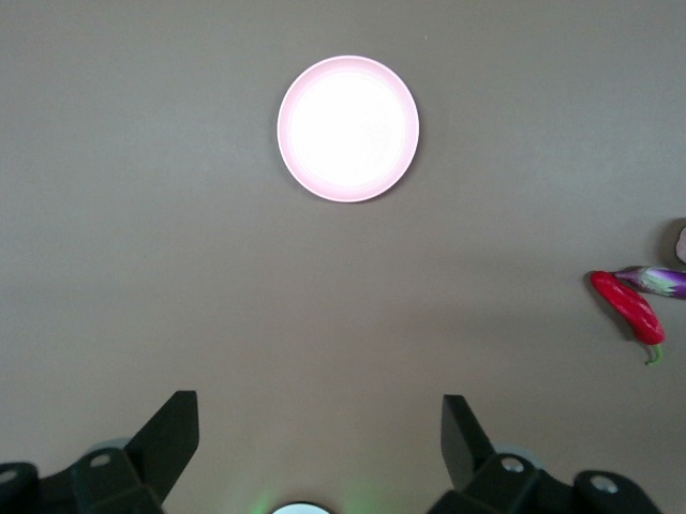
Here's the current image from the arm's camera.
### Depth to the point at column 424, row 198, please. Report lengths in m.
0.613 metres.

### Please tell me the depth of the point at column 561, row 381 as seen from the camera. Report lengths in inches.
25.4 inches.

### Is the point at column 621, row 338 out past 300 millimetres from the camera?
Yes.

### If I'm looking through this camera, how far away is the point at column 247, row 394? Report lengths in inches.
26.6 inches.

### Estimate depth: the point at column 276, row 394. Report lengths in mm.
673 millimetres.

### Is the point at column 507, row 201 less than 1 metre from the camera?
Yes.

